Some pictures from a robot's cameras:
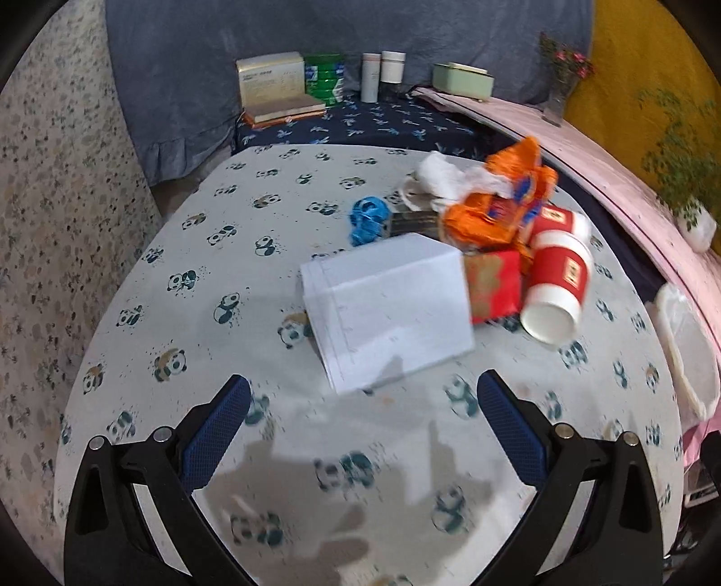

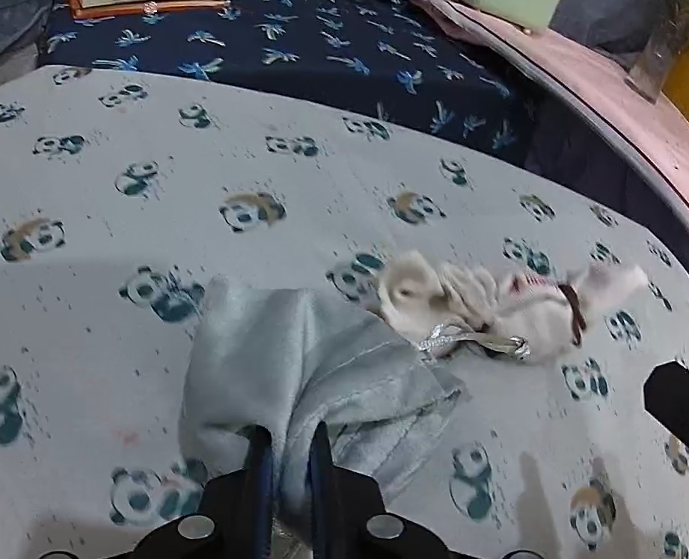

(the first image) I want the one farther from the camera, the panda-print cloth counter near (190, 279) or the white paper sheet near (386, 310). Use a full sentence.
Of the panda-print cloth counter near (190, 279) and the white paper sheet near (386, 310), the one with the larger depth is the panda-print cloth counter.
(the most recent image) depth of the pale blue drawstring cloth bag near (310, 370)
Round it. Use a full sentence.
The pale blue drawstring cloth bag near (310, 370) appears at a camera distance of 5in.
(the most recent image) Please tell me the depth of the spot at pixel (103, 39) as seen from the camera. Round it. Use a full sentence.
The range from the camera to the spot at pixel (103, 39) is 16in.
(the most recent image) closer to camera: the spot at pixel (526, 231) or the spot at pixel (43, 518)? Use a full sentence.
Of the spot at pixel (526, 231) and the spot at pixel (43, 518), the shallower in depth is the spot at pixel (43, 518).
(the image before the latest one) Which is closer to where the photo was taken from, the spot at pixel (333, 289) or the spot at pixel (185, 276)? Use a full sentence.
Of the spot at pixel (185, 276) and the spot at pixel (333, 289), the one nearer the lens is the spot at pixel (333, 289).
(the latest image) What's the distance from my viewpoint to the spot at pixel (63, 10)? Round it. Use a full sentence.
The spot at pixel (63, 10) is at a depth of 18in.
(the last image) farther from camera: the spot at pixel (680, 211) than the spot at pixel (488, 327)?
yes
